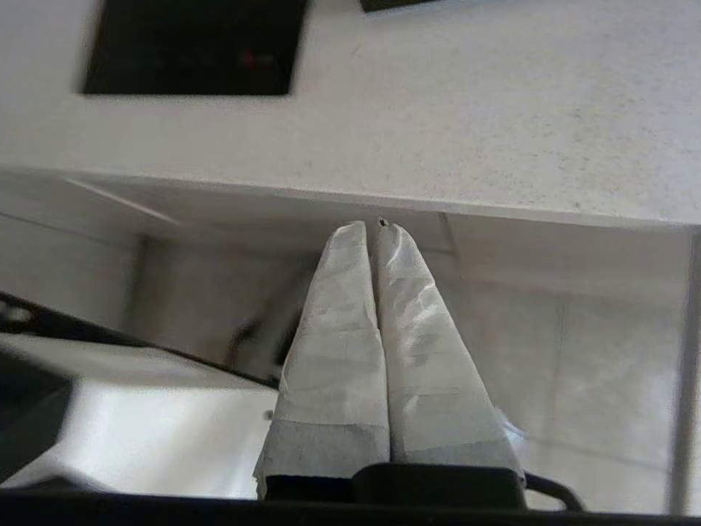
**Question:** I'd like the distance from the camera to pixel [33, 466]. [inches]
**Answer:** 10.4in.

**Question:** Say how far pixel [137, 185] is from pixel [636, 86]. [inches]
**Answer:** 21.0in.

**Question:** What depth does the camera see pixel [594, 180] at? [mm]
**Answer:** 406mm.

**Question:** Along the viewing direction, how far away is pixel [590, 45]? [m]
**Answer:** 0.426m.

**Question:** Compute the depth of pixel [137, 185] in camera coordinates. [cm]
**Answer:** 56.6cm.

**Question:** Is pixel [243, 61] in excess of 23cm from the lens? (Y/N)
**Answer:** Y.

